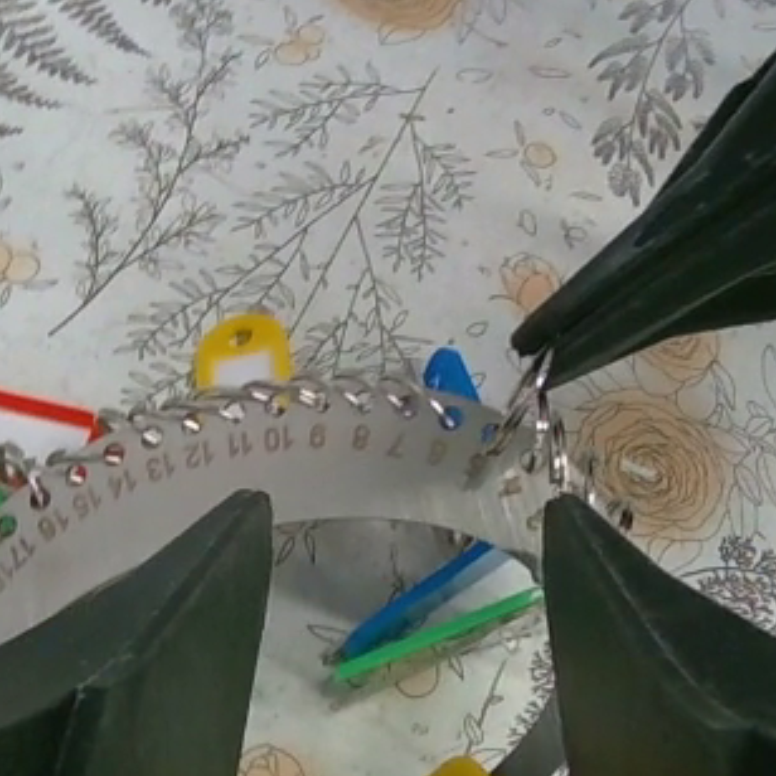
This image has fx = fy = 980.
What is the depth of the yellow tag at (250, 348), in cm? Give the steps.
Physical size ≈ 2.0 cm
Opposite edges: (199, 355), (289, 344)
Apparent size = √((289 − 199)² + (355 − 344)²) = 91 px
Depth = focal length × physical size / apparent size = 980 × 2.0 / 91 = 21.5 cm
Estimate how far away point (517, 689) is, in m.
0.205
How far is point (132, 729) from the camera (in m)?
0.078
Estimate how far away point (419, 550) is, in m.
0.215
